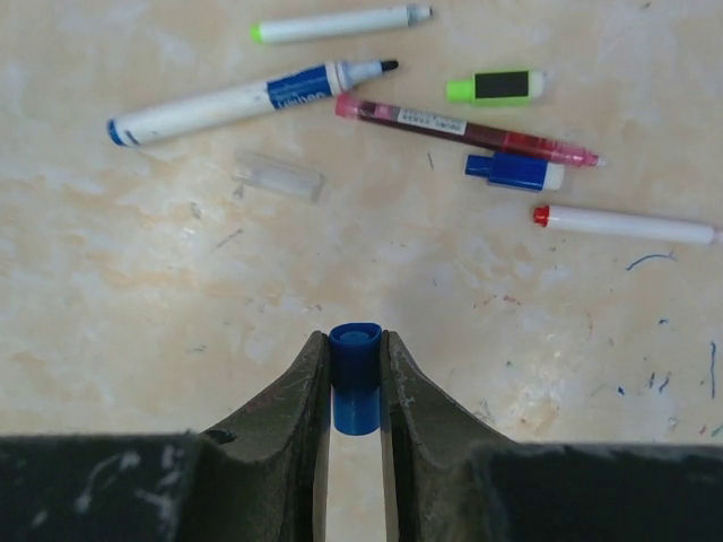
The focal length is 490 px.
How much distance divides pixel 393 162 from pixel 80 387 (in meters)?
0.198

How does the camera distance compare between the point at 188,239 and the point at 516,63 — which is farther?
the point at 188,239

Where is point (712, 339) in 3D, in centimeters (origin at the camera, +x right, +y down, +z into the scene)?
(15.1, 2.9, 20.5)

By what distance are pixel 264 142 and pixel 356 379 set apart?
13.8 centimetres

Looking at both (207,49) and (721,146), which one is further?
(207,49)

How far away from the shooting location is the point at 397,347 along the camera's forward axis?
12.6cm

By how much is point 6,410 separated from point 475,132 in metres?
0.280

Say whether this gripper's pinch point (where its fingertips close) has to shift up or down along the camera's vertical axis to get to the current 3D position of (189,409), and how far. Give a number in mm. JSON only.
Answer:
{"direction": "down", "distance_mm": 48}

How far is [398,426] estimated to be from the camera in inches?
3.16

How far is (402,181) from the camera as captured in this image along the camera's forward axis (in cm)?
22.3

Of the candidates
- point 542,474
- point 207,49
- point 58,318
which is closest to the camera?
point 542,474

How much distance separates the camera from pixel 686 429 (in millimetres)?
208

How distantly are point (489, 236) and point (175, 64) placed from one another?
0.563 ft

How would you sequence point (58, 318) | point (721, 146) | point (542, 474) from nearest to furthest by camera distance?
point (542, 474), point (721, 146), point (58, 318)

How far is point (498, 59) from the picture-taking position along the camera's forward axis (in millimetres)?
214

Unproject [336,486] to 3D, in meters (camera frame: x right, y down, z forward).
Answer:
(-0.012, 0.104, 0.235)

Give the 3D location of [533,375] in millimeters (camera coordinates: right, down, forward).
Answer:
(78, 47, 218)

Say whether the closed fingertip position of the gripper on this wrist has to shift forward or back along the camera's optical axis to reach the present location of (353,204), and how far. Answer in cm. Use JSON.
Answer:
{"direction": "forward", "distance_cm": 7.9}

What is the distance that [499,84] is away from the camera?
0.666 feet

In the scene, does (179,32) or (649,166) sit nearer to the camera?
(649,166)

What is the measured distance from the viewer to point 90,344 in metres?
0.253

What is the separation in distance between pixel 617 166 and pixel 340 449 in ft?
0.591

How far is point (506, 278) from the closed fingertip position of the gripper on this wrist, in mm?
97

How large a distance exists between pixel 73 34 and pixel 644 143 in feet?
0.907

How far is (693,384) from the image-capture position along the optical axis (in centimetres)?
20.7

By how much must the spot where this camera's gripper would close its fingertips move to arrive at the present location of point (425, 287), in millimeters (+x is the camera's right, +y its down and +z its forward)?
(30, -14, 75)

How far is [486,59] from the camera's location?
21.5 cm
